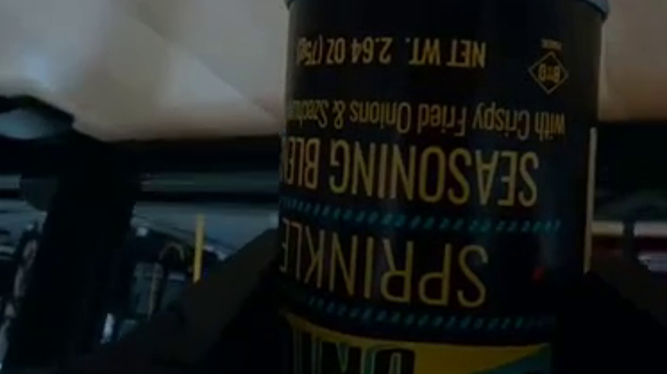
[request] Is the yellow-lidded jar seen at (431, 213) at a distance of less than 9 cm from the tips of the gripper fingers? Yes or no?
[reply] Yes
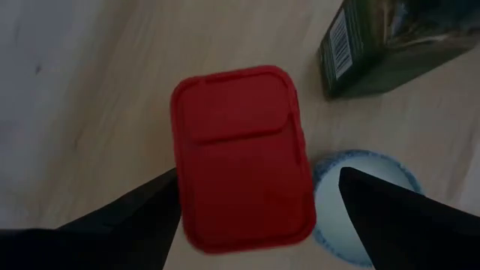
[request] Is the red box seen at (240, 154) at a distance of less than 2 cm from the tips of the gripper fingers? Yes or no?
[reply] No
